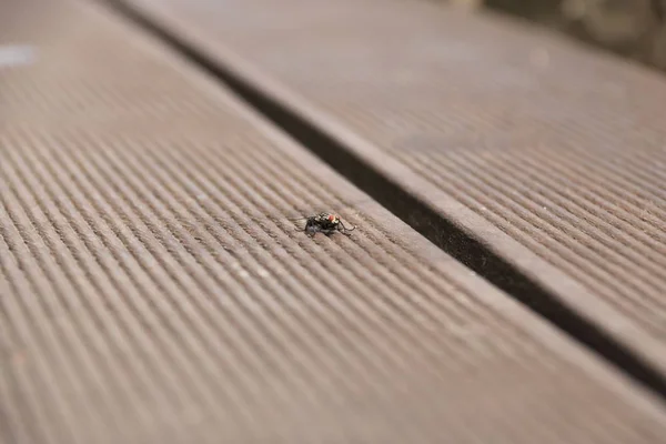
the black fly near (x=324, y=224) range from camera ... 24.1 cm
point-to-point distance the surface at (x=345, y=256)–the black fly near (x=324, y=224) ... 1.1 cm
distance between the surface at (x=112, y=192) and the surface at (x=355, y=210) ... 5.3 cm
depth excess of the surface at (x=212, y=175) over the surface at (x=345, y=256) ... 3.6 cm
distance from camera to the surface at (x=355, y=210) ... 25.3 cm
